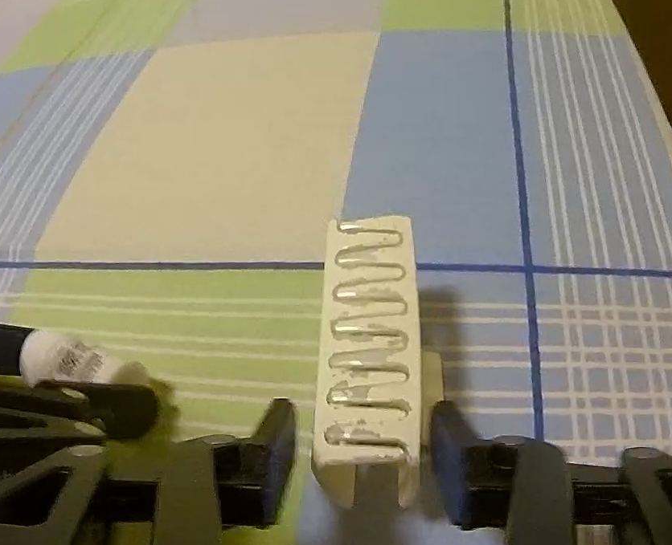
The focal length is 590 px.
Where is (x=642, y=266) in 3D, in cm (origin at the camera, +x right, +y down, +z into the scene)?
(12.1, -0.2, 21.6)

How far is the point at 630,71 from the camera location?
11.38 inches

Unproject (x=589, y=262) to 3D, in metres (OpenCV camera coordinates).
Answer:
(0.099, -0.004, 0.220)

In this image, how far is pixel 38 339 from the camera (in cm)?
19.4

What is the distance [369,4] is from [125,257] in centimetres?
22.5

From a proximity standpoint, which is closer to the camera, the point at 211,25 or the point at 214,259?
the point at 214,259

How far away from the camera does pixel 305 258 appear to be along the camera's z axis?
24.0cm

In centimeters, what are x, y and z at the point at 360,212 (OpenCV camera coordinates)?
(1.0, -2.5, 25.1)

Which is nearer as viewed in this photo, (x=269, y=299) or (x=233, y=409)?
(x=233, y=409)

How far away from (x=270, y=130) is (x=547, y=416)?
0.189m

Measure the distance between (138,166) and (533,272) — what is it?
0.642 ft

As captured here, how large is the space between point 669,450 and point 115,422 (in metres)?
0.178

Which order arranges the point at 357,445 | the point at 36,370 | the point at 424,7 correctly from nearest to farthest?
1. the point at 357,445
2. the point at 36,370
3. the point at 424,7

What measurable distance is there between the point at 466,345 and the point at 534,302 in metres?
0.032

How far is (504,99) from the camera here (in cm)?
28.5

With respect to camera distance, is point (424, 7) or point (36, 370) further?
point (424, 7)

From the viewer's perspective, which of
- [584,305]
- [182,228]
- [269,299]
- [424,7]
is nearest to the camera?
[584,305]

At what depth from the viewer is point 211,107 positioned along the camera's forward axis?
311 millimetres

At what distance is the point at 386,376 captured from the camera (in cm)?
13.3

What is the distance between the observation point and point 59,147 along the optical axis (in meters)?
0.312

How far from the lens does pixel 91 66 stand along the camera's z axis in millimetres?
363

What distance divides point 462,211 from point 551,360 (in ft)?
0.249

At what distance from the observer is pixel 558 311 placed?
20.9 centimetres
